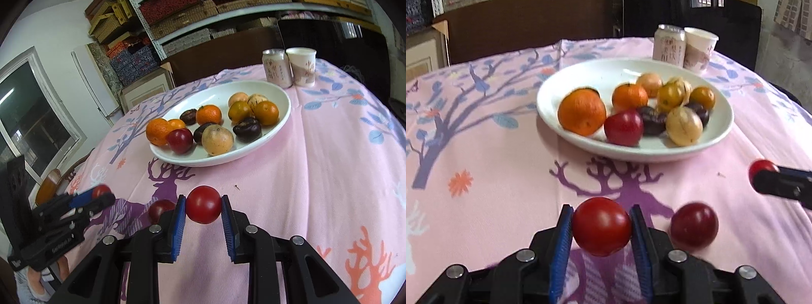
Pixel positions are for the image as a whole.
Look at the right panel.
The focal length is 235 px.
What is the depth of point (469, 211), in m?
0.190
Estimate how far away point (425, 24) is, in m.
0.816
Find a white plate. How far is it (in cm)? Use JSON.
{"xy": [566, 82], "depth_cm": 33.7}
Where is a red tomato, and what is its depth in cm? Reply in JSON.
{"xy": [601, 226], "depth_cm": 10.4}
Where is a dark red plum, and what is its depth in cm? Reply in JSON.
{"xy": [694, 226], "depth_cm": 15.1}
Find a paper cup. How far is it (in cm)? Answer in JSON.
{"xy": [699, 48], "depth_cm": 39.9}
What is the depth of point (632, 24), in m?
1.007
